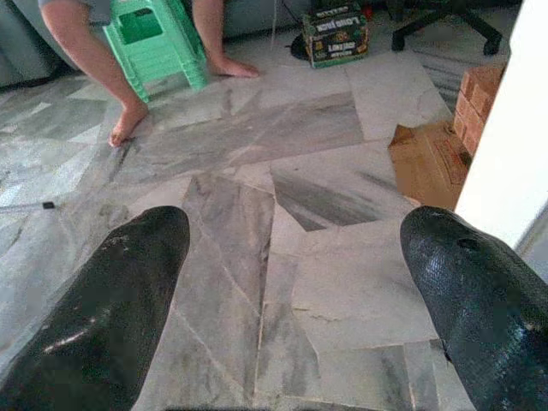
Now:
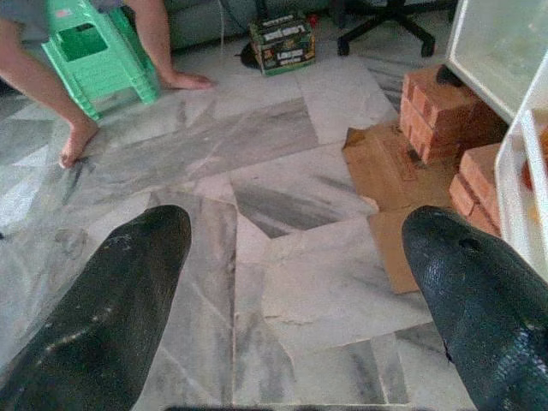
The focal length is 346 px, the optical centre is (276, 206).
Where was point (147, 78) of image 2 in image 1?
[197, 64]
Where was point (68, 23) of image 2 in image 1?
[128, 7]
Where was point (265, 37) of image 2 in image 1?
[318, 28]
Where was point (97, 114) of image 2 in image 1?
[147, 97]
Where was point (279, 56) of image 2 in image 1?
[330, 48]
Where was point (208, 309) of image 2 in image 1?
[238, 295]
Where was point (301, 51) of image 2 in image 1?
[353, 44]
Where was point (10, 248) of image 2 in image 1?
[59, 217]
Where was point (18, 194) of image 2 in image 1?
[71, 168]
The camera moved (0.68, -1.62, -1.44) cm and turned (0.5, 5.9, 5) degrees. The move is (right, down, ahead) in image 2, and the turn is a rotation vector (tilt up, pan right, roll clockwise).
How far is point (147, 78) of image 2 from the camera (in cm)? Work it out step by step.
In image 1: (197, 64)
Lens distortion: small
Corrected for the turn = (197, 64) rotated by (-0.5, -5.9, -5) degrees = (146, 72)
Parallax in y = 72 - 78 = -6 px, too small to triangulate
Depth by eye ~ 145.6 cm
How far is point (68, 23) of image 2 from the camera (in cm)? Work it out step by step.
In image 1: (128, 7)
Lens distortion: small
Corrected for the turn = (128, 7) rotated by (-0.5, -5.9, -5) degrees = (67, 16)
Parallax in y = 16 - 23 = -7 px, too small to triangulate
Depth by eye ~ 125.6 cm
